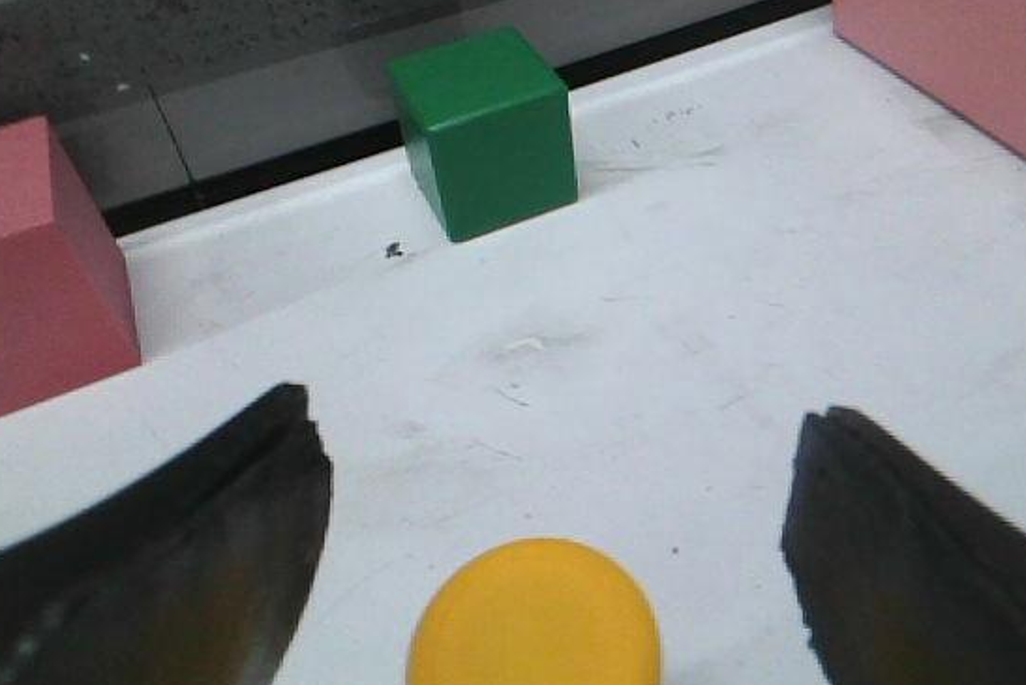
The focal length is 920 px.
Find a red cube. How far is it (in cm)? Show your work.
Position in the image: (55, 327)
Edge pixels: (57, 141), (57, 393)
Span in the image = 393 - 141 = 252 px
True span: about 7.5 cm
Distance = focal length * true span / span in the image = 920 * 7.5 / 252 = 27.4 cm
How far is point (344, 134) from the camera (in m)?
0.351
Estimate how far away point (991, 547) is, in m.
0.080
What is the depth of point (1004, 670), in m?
0.072
